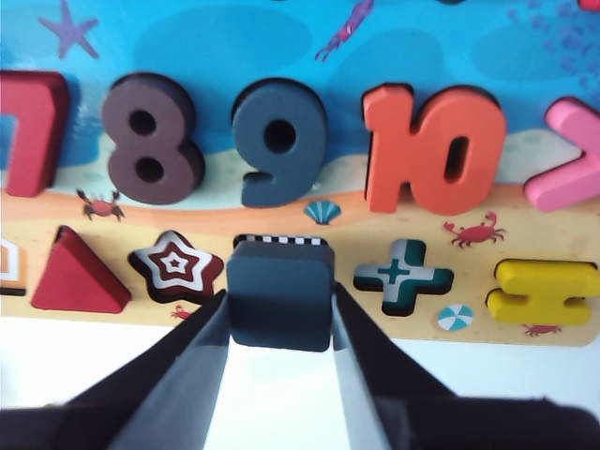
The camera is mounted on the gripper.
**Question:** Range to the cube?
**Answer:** 117 millimetres

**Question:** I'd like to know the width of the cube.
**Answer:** 29 millimetres

